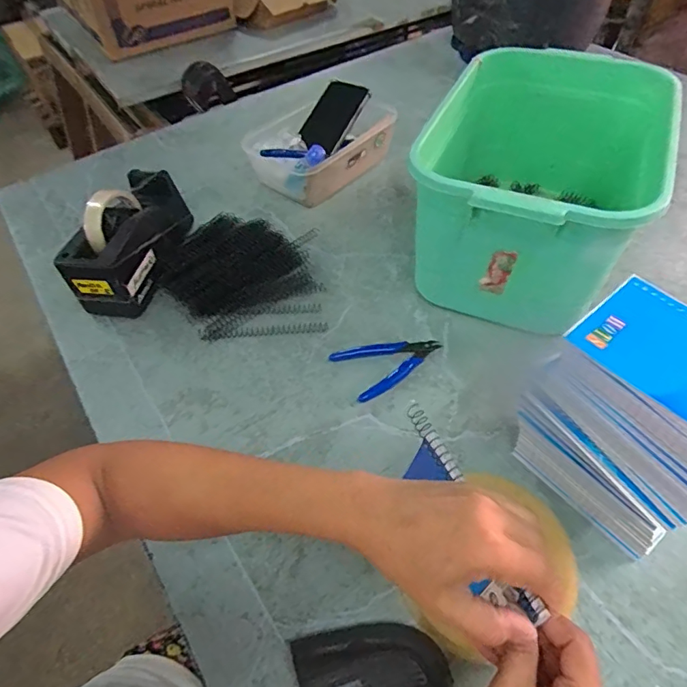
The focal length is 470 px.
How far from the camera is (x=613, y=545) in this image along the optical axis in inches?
16.18

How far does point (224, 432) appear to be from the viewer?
0.513m

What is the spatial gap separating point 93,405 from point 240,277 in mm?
241

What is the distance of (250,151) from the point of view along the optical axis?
781 mm

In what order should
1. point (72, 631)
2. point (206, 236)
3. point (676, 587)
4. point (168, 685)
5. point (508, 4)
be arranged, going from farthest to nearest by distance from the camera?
point (72, 631)
point (508, 4)
point (206, 236)
point (168, 685)
point (676, 587)

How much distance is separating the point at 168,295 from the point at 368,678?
1.631 ft

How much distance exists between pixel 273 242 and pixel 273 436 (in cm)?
29.3

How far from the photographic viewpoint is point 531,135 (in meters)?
0.682

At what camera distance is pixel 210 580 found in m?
0.423

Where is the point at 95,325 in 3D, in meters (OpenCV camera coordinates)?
(-0.333, -0.024, 0.635)

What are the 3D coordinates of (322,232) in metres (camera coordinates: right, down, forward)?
(-0.031, -0.163, 0.695)

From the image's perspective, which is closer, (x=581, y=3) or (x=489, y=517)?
(x=489, y=517)

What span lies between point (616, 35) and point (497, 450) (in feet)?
7.634

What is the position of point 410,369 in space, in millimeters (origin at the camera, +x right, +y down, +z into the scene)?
(76, 30, 535)

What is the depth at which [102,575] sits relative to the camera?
1.317 m

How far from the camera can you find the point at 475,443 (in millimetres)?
481

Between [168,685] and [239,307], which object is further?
[239,307]

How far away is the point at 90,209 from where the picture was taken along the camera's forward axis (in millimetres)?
597

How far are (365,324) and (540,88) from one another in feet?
1.327

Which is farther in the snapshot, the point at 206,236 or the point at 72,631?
the point at 72,631

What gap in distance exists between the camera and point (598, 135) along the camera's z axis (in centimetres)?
66.5

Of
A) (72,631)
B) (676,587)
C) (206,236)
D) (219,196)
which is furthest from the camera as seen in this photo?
(72,631)

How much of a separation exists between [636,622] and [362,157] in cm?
68.5
